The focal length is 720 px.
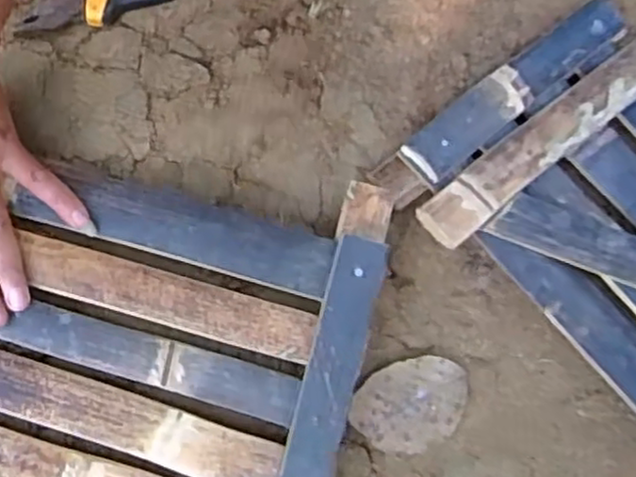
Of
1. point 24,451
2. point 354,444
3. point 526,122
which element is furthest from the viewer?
point 526,122

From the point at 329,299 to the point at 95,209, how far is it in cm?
15.9

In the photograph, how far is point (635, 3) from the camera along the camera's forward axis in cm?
64.1

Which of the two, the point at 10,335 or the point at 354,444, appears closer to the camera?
the point at 10,335

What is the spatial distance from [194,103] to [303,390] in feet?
0.701

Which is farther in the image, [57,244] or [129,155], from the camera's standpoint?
[129,155]

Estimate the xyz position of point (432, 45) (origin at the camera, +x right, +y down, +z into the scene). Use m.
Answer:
(0.083, -0.145, 0.589)

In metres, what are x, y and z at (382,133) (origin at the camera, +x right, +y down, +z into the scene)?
(0.042, -0.073, 0.538)

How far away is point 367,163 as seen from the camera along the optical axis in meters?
0.530

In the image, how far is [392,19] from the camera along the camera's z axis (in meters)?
0.595

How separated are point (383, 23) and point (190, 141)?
0.626 feet

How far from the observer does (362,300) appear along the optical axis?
45.7cm

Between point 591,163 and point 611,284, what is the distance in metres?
0.089

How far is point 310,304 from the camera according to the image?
471 mm

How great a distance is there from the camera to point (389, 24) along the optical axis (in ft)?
1.944

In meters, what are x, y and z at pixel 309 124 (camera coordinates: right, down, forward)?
(-0.009, -0.079, 0.525)

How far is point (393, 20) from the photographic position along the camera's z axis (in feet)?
1.956

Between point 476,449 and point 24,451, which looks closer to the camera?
point 24,451

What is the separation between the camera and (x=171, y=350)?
438 mm

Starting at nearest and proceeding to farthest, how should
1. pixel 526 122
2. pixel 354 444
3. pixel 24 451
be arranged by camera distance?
1. pixel 24 451
2. pixel 354 444
3. pixel 526 122

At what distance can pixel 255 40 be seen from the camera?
532 mm

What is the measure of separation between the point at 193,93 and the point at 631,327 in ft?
1.072

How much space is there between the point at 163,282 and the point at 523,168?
25.3 centimetres
